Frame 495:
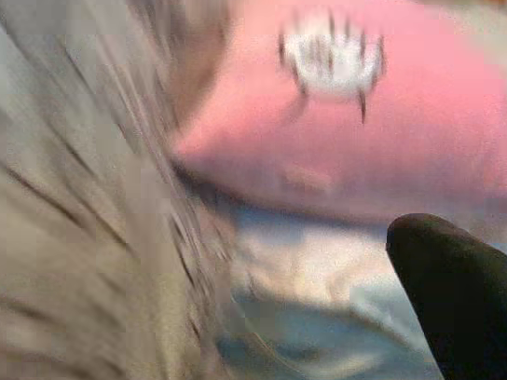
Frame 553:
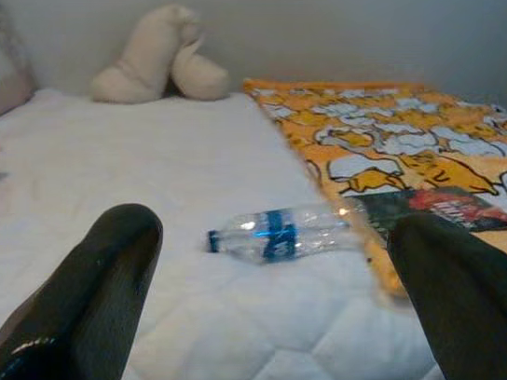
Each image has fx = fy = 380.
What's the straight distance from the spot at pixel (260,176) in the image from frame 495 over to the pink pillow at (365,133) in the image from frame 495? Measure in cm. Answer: approx. 7.1 cm
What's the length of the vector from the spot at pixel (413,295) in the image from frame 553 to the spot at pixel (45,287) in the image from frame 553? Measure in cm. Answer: approx. 8.2 cm
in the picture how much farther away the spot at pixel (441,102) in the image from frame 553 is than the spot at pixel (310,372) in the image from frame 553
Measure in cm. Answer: approx. 84.5 cm
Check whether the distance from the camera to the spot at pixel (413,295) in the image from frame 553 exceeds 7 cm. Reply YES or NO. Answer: YES
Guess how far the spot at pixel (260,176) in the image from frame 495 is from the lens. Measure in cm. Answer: approx. 24.5 cm
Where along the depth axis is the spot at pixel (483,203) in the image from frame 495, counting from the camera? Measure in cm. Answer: approx. 25.7 cm
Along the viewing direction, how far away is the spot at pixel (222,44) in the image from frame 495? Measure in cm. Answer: approx. 29.5 cm
